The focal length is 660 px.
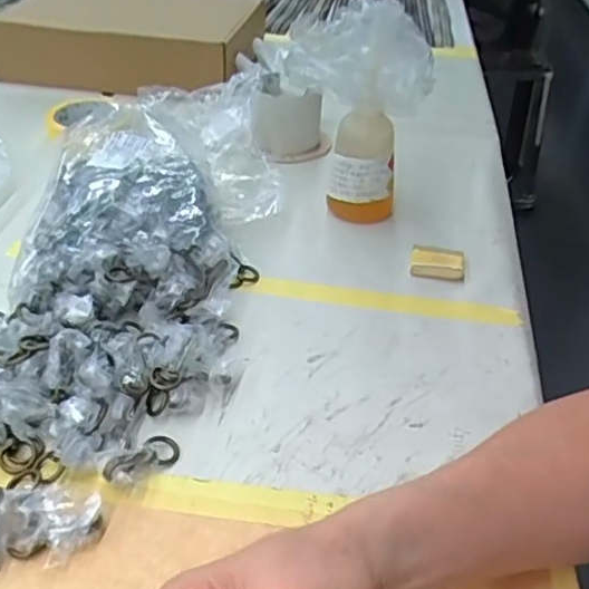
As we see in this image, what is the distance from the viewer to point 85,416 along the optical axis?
0.42 m

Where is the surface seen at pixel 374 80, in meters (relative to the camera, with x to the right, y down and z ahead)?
(0.068, -0.183, 0.567)

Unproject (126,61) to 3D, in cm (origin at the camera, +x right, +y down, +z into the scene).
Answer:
(-21.3, -29.6, 84.2)

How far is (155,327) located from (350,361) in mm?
146

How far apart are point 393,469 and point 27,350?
253 mm

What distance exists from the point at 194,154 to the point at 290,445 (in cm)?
33.3

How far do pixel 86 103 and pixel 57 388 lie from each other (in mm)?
470

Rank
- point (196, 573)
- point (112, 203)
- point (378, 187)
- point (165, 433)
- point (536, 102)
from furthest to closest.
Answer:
point (536, 102), point (378, 187), point (112, 203), point (165, 433), point (196, 573)

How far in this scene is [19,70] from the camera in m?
0.88

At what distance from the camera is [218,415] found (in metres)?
0.45

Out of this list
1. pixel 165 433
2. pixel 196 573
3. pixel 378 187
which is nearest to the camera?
pixel 196 573

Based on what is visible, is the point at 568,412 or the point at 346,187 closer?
the point at 568,412

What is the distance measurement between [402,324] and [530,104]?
7.275 feet

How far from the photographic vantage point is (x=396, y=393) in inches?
18.46

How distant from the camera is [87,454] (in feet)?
1.31

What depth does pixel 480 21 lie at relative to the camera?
1960mm

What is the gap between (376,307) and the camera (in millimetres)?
546

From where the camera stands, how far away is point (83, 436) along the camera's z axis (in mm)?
402

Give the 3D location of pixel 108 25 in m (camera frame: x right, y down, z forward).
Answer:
(-0.302, -0.437, 1.076)

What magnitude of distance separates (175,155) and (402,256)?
22.7 centimetres

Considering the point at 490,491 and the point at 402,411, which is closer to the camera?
the point at 490,491

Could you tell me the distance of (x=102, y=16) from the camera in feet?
3.53

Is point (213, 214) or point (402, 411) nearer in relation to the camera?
point (402, 411)
